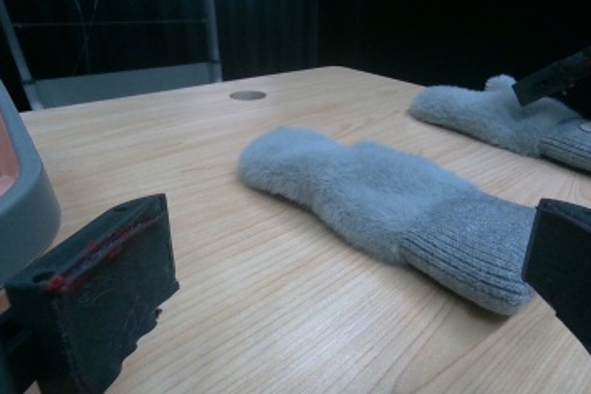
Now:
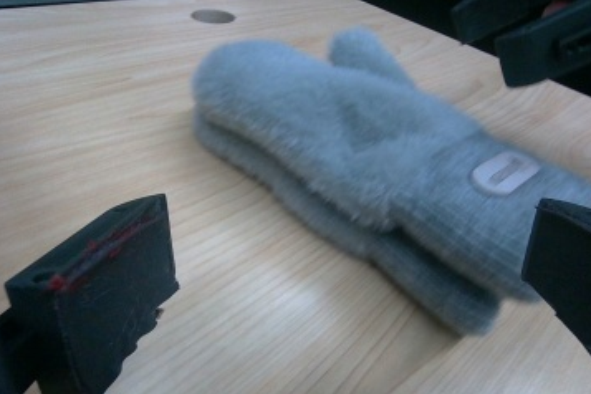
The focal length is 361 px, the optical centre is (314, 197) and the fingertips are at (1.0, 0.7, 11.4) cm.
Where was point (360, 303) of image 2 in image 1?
[400, 302]
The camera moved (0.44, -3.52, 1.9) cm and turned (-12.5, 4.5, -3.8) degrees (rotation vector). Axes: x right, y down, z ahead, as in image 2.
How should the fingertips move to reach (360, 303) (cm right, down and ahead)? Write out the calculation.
Match in image 1: (400, 302)
Lens distortion: small
Without the rotation = (400, 302) rotated by (12.5, -4.5, 3.8) degrees = (364, 224)
Parallax in y = 224 - 303 = -79 px
Pixels from centre = 224 - 197 = 27 px
Depth = (focal length · move down - pixels from centre · move ahead) / parallax = (361 · (-3.52) - 27 · 1.9) / (-79) = (-1270.72 - 51.3) / (-79) = -1322.02 / (-79) = 16.7 cm
Right of the camera = (x - centre x) · depth / focal length = (360 - 314) · 16.7 / 361 = 2.1 cm
Down from the camera = (y - centre y) · depth / focal length = (303 - 197) · 16.7 / 361 = 4.9 cm
Offset = (right, down, depth) - fingertips = (2.1, 4.9, 16.7) - (1.0, 0.7, 11.4) = (1.1, 4.2, 5.3) cm
Between the fingers? no
